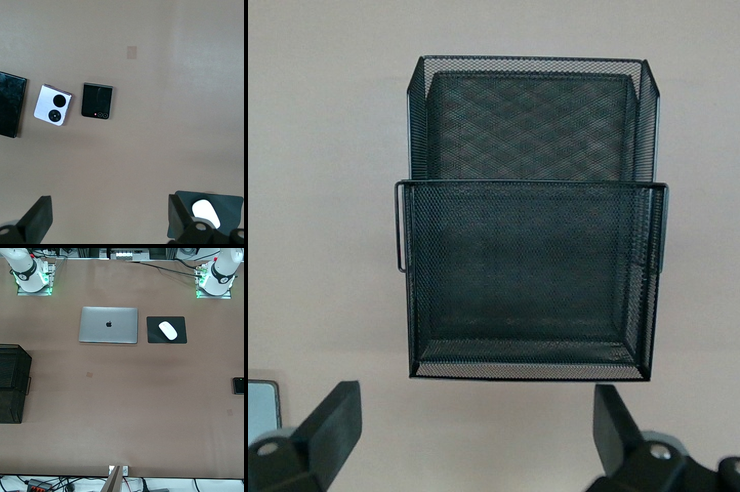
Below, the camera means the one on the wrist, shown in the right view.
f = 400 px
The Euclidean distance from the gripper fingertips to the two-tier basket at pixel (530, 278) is 37 cm.
